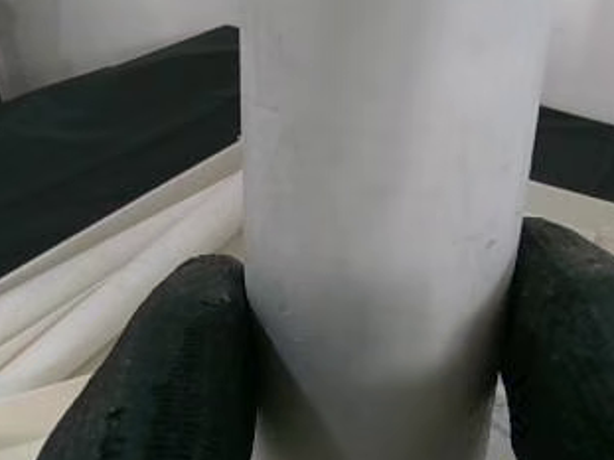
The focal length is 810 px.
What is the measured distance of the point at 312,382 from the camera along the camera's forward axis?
8.3 centimetres

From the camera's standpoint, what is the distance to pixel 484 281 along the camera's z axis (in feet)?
0.262

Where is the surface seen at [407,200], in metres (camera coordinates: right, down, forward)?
(0.009, -0.003, 0.073)

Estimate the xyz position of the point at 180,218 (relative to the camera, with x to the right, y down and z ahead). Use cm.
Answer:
(-8.5, -0.8, 54.5)

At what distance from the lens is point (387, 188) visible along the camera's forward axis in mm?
73

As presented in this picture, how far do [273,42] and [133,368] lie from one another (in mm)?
32

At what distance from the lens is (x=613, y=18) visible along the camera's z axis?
30.19 inches

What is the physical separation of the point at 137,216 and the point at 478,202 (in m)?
0.513

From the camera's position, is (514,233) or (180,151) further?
(180,151)

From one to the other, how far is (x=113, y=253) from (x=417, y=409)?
1.467ft

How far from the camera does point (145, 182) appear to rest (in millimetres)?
640

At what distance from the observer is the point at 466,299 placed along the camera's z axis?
79mm

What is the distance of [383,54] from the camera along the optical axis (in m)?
0.068

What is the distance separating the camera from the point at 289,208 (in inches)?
3.02

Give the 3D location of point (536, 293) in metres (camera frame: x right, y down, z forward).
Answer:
(0.023, 0.006, 0.079)

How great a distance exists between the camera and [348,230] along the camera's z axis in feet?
0.246

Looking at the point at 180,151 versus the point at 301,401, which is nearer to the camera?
the point at 301,401

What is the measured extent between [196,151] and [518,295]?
622 millimetres

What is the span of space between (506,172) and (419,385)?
0.076 feet
